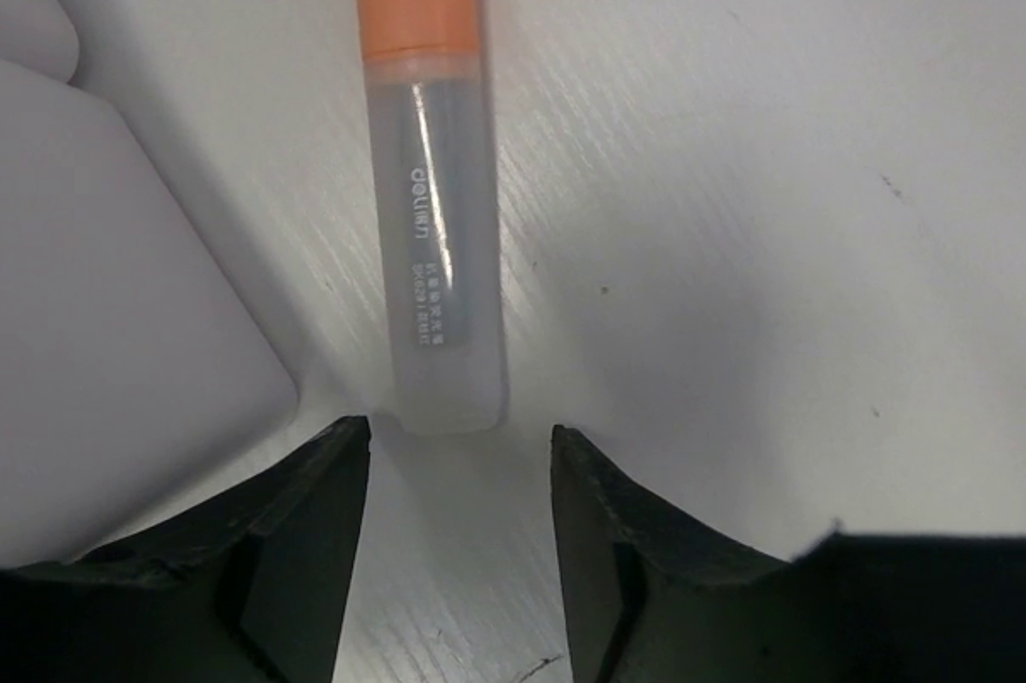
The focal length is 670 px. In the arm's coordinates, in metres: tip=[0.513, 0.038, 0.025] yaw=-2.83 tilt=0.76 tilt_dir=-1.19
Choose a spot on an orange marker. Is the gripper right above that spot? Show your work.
Orange marker: at (432, 187)
Where the gripper would land: (457, 433)
Error right in the image ≈ -0.005 m
Error up in the image ≈ 0.054 m
Image right, in the arm's axes = (cos(yaw), sin(yaw)) = (cos(-2.83), sin(-2.83)) = (-0.952, -0.307)
Image up, in the arm's axes = (-sin(yaw), cos(yaw)) = (0.307, -0.952)
Move = error right · image right + error up · image up = -0.005 · (-0.952, -0.307) + 0.054 · (0.307, -0.952) = (0.021, -0.050) m
Target = tip + move = (0.513, 0.038) + (0.021, -0.050) = (0.534, -0.012) m
Distance to move = √(0.021² + (-0.050)²) = 0.054 m
Lined up (within 0.02 m)? 0.054 ≥ 0.02, so no
